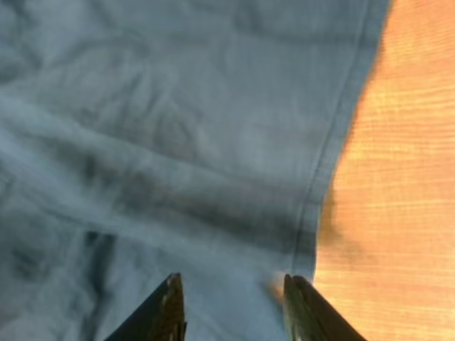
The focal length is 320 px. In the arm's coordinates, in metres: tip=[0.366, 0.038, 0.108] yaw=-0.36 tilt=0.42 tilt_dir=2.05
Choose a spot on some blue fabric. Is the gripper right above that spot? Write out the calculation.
Blue fabric: at (140, 114)
Where the gripper would land: (302, 197)
Error right in the picture ~ -0.128 m
Error up in the picture ~ 0.056 m
Picture right, in the arm's axes = (cos(yaw), sin(yaw)) = (cos(-0.36), sin(-0.36)) = (0.936, -0.352)
Picture up, in the arm's axes = (-sin(yaw), cos(yaw)) = (0.352, 0.936)
Move = error right * picture right + error up * picture up = -0.128 * (0.936, -0.352) + 0.056 * (0.352, 0.936) = (-0.100, 0.097) m
Target = tip + move = (0.366, 0.038) + (-0.100, 0.097) = (0.266, 0.135) m
Length of the move = sqrt((-0.100)**2 + 0.097**2) = 0.139 m
Lined up (within 0.02 m)? 0.139 >= 0.02, so no
